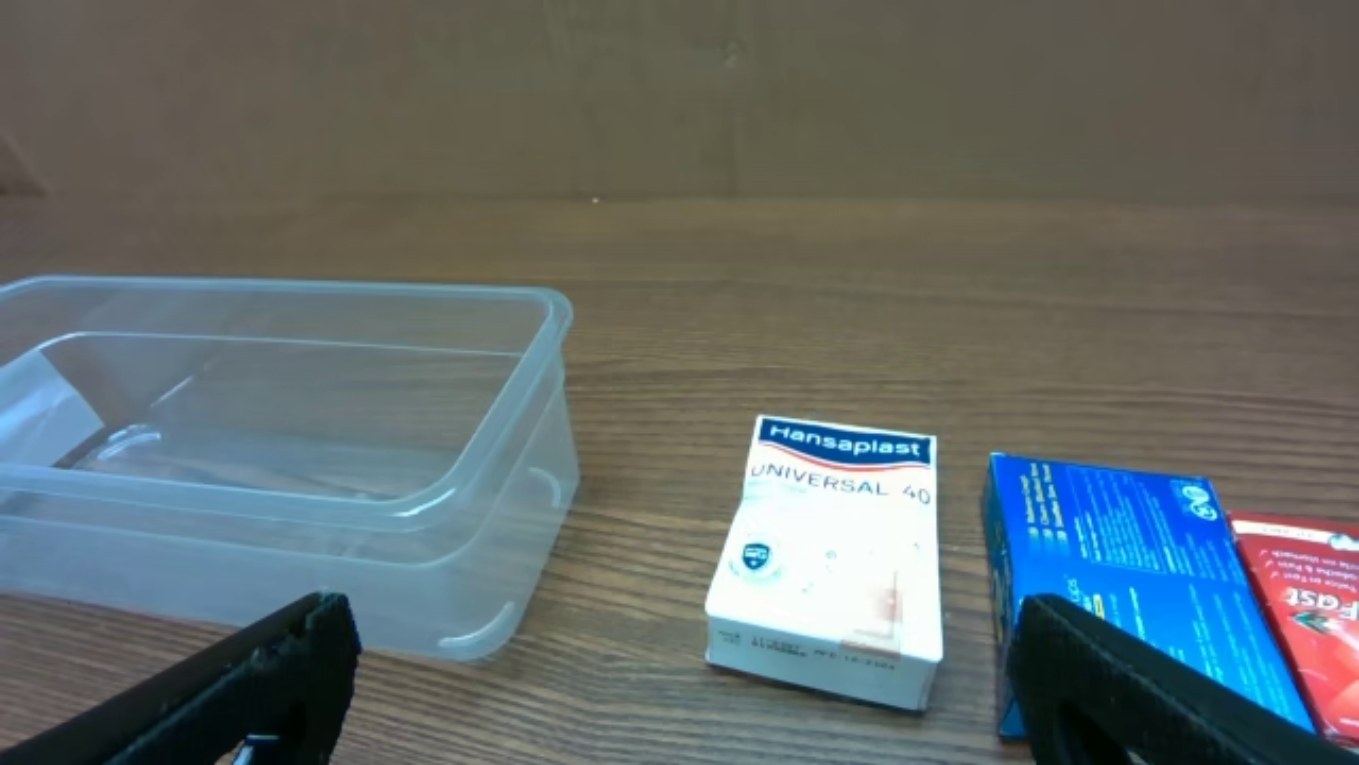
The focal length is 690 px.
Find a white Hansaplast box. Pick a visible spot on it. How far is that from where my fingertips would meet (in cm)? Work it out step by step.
Where the fingertips would meet: pixel (671, 633), depth ≈ 9.5 cm
White Hansaplast box: pixel (833, 557), depth ≈ 25.0 cm
Forward = object depth − fingertip depth = 25.0 − 9.5 = 15.5 cm
Right of the fingertips ≈ 5.8 cm
Down from the fingertips ≈ 3.0 cm
Distance = √(forward² + right² + down²) = √(15.5² + 5.8² + 3.0²) = 16.8 cm
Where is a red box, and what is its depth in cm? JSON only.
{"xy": [1300, 606], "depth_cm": 22.0}
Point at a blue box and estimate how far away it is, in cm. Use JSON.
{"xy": [1137, 596], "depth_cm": 23.2}
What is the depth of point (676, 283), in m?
0.49
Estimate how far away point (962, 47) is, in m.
0.50
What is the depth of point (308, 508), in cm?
21.7
